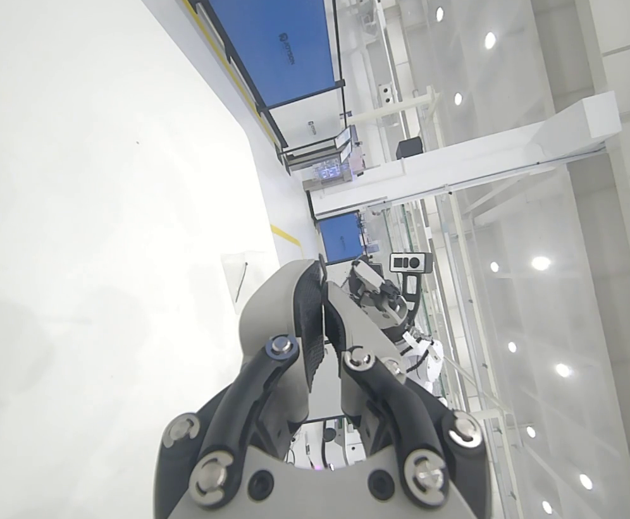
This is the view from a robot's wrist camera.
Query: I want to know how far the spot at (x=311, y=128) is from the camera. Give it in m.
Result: approx. 3.267 meters
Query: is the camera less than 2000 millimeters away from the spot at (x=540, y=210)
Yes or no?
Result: no
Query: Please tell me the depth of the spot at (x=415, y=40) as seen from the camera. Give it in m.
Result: approx. 4.985 meters
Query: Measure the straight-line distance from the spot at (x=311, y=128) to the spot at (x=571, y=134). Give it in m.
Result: approx. 2.608 meters
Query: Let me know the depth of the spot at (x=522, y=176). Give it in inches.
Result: approx. 148.0 inches
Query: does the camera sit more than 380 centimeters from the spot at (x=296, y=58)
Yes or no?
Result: no
